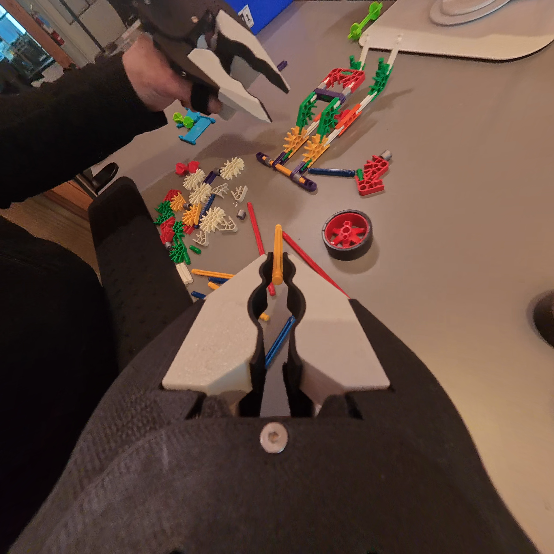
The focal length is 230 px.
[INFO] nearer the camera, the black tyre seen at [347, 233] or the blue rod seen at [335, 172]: The black tyre.
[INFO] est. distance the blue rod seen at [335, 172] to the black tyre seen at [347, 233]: 9.3 cm.
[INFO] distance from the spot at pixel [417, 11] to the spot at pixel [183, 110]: 42.4 cm.
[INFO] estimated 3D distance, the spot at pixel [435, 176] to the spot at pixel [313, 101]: 16.6 cm.
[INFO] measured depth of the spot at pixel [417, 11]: 31.4 cm.
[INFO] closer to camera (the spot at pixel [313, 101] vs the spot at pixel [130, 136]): The spot at pixel [313, 101].
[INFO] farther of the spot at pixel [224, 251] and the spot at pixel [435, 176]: The spot at pixel [224, 251].
